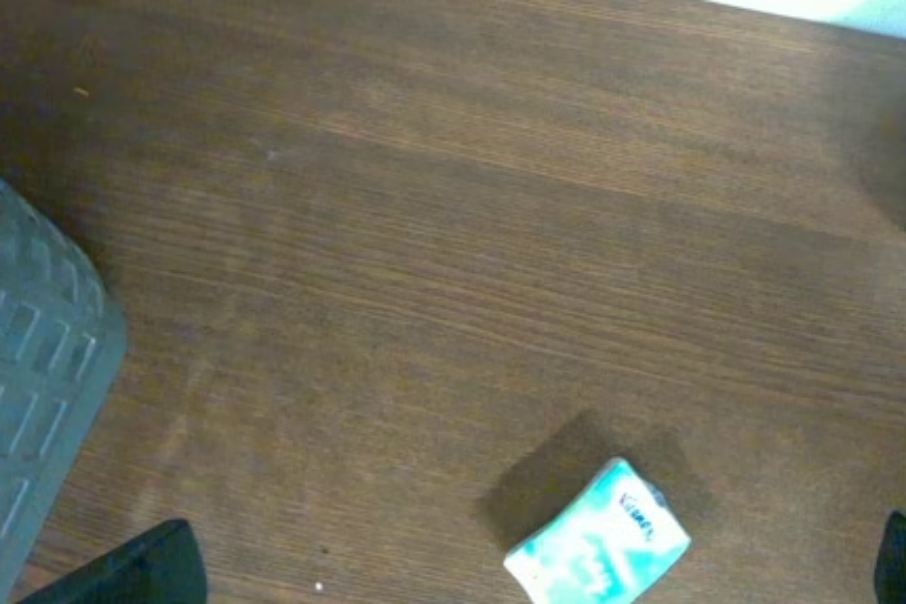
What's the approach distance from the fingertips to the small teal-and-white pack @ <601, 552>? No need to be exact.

~17 cm

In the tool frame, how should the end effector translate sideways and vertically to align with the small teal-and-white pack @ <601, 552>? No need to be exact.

3 cm to the right / 17 cm down

